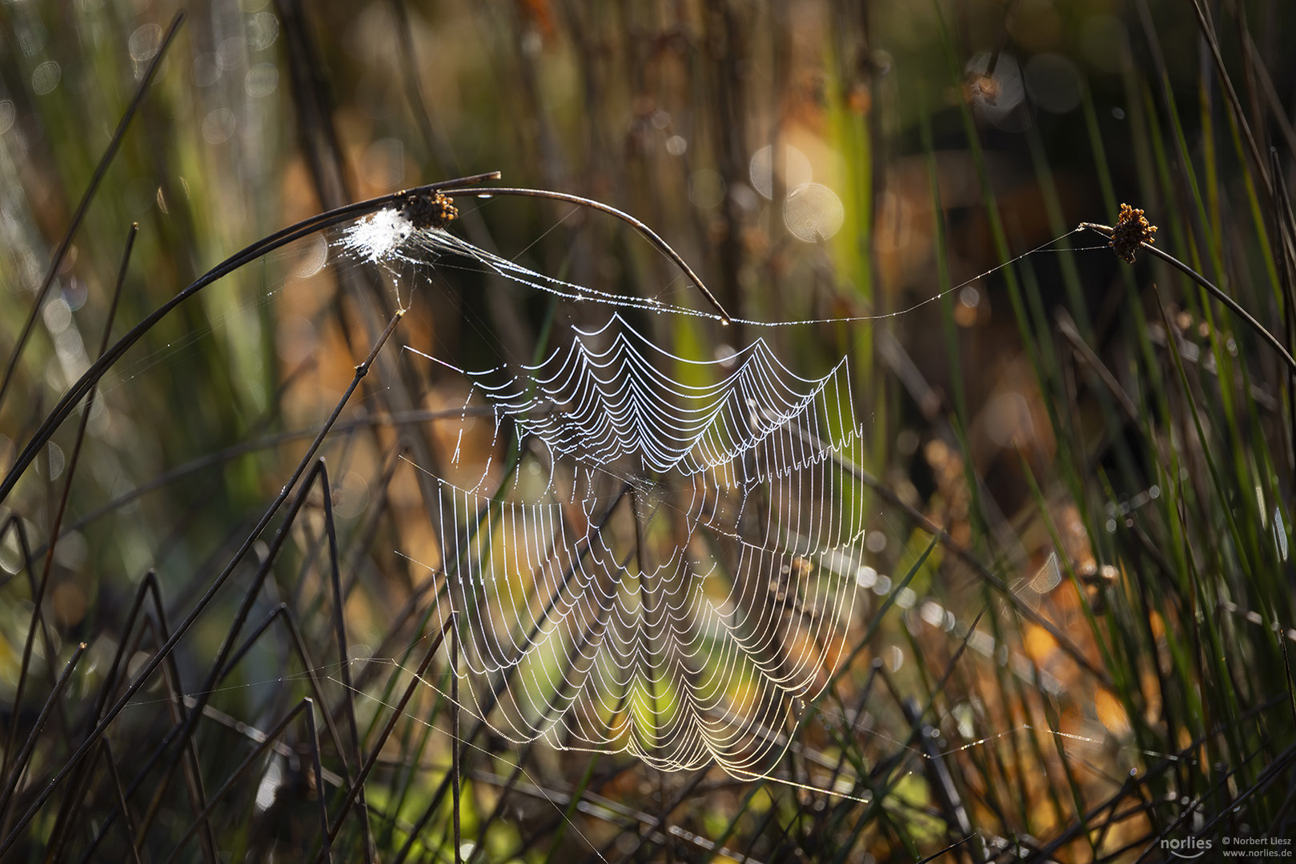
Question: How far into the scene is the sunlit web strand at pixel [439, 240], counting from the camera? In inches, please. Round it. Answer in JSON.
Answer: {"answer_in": 24}

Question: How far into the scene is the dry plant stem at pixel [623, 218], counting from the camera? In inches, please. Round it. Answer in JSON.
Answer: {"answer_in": 19}

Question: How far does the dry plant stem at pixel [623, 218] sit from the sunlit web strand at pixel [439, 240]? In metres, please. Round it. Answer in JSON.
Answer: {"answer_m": 0.14}

